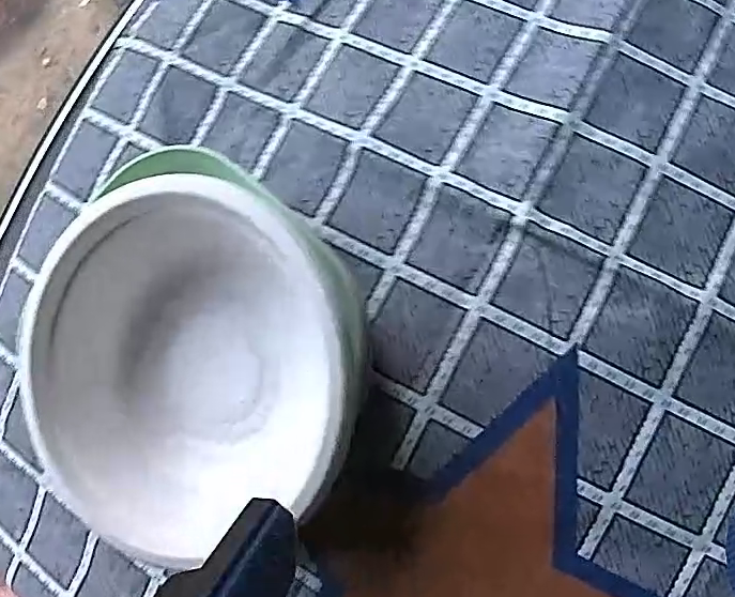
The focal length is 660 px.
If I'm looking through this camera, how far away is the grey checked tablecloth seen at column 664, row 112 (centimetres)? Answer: 15.6 cm.
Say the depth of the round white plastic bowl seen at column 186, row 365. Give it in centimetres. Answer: 16.9 cm.
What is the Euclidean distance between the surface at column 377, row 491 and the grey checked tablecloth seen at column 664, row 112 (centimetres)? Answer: 12.6 cm.
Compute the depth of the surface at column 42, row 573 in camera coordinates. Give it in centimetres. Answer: 20.1 cm.
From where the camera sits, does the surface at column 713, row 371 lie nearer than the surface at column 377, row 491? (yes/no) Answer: Yes.
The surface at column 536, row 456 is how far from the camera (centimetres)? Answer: 15.5 cm.
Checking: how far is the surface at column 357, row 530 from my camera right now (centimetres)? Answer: 16.8 cm.
